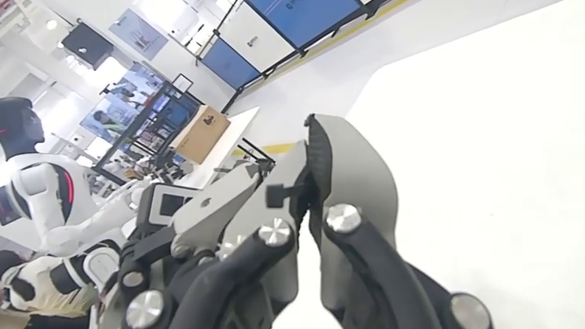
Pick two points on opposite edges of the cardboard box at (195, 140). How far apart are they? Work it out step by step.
Physical span ~ 31.9 cm
Opposite edges: (184, 157), (217, 110)
Span in the image = sqrt((217 - 184)**2 + (157 - 110)**2) = 57 px
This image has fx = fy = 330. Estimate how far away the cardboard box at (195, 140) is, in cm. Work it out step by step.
Depth = focal length * physical span / span in the image = 330 * 31.9 / 57 = 184.7 cm
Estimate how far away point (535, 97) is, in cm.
35.9
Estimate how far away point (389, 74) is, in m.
0.662
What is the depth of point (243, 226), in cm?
10.0
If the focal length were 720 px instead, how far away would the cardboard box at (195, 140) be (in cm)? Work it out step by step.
Depth = focal length * physical span / span in the image = 720 * 31.9 / 57 = 402.9 cm
